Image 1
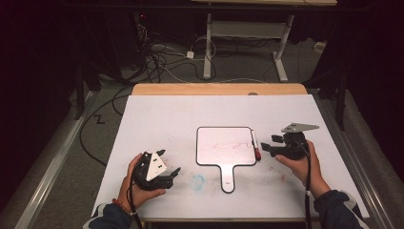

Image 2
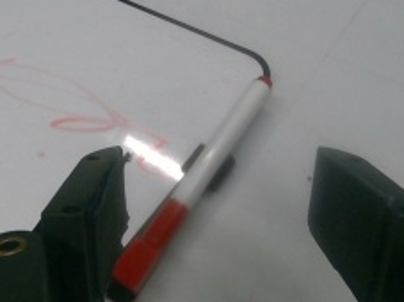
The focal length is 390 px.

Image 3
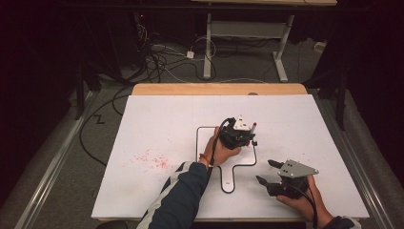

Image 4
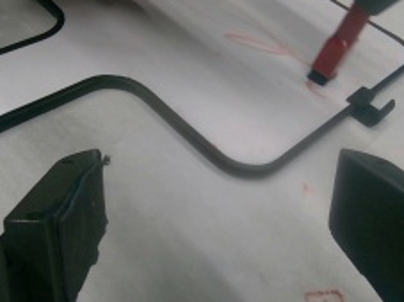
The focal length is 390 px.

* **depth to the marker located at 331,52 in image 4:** 0.184 m.
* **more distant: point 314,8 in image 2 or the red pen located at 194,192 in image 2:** Point 314,8 in image 2.
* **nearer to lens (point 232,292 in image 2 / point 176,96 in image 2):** Point 232,292 in image 2.
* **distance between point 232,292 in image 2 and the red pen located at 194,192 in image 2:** 0.042 m.
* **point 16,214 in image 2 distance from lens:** 0.163 m.
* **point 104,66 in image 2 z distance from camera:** 0.212 m.
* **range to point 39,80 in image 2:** 0.208 m.
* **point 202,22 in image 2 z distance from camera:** 0.235 m.
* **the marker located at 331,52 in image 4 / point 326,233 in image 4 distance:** 0.087 m.
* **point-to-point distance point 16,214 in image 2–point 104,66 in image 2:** 0.092 m.
